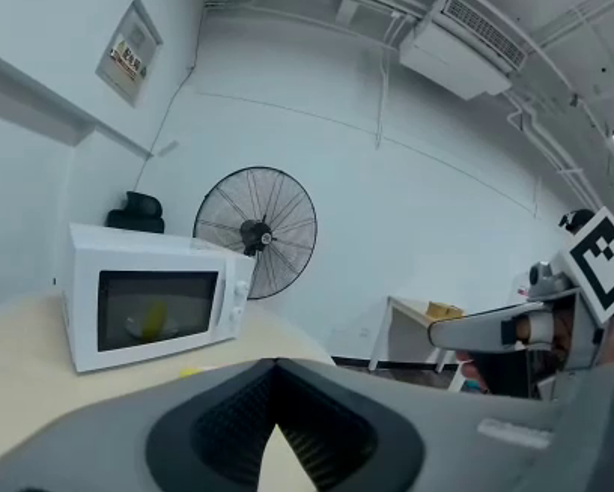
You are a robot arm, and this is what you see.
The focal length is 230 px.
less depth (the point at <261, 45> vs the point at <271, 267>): point at <271, 267>
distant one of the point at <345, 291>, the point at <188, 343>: point at <345, 291>
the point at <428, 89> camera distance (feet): 6.7
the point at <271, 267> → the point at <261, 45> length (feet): 6.5
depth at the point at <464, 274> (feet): 7.4
